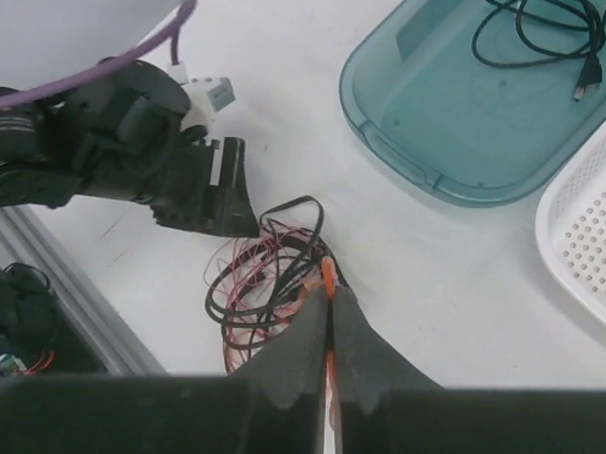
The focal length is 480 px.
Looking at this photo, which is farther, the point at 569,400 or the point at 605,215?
the point at 605,215

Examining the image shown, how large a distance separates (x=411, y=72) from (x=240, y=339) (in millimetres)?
382

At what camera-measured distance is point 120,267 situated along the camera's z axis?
605mm

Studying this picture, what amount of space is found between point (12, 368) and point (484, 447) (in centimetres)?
68.9

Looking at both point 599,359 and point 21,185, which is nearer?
point 21,185

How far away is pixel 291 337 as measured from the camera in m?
0.099

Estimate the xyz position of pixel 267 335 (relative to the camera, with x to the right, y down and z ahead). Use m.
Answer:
(-0.038, 0.119, 0.521)

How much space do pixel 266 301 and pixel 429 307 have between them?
18.0 centimetres

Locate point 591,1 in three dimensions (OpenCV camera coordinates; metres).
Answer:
(0.335, -0.261, 0.539)

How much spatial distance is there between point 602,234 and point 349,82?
311 mm

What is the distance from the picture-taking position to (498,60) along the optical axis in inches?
22.60

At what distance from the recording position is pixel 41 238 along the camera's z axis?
2.144ft

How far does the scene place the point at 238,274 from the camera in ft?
1.843

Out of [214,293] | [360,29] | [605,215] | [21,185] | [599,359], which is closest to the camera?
[21,185]

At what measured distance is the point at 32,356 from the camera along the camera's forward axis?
1.830 feet

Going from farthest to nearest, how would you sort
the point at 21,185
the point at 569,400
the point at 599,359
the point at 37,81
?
the point at 37,81 → the point at 599,359 → the point at 21,185 → the point at 569,400

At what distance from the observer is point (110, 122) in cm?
36.7

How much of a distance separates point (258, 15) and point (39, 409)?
0.741 metres

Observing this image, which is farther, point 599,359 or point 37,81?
point 37,81

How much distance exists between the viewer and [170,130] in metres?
0.390

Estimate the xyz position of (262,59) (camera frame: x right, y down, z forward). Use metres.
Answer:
(-0.055, -0.231, 0.671)

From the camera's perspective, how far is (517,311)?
0.472m

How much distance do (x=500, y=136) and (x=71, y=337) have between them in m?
0.559
